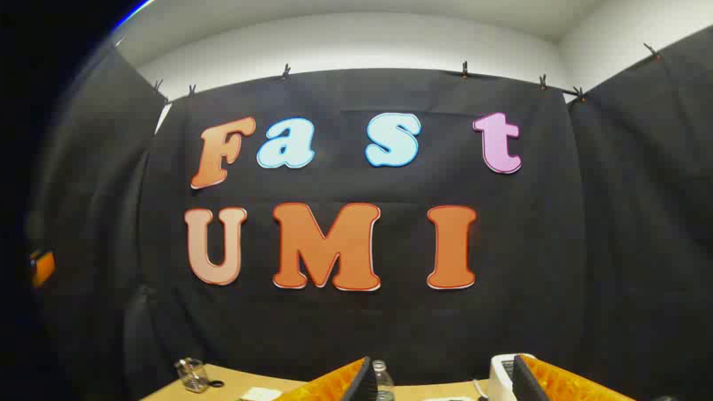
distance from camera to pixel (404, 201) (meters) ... 0.923
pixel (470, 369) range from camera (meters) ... 0.767
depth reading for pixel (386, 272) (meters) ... 0.877
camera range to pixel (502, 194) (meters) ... 0.915
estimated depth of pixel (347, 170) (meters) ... 0.948
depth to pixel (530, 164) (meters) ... 0.932
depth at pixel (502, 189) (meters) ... 0.919
